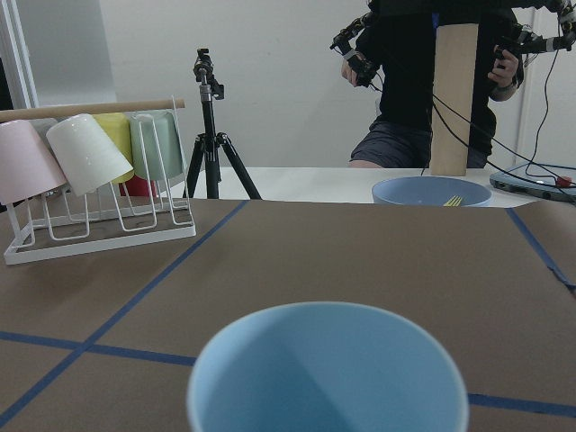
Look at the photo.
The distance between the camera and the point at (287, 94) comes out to 245.7 cm.
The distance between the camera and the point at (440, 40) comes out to 108.2 cm.
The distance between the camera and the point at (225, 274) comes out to 44.8 cm.
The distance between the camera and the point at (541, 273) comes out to 41.8 cm.
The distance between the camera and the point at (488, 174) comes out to 116.0 cm.
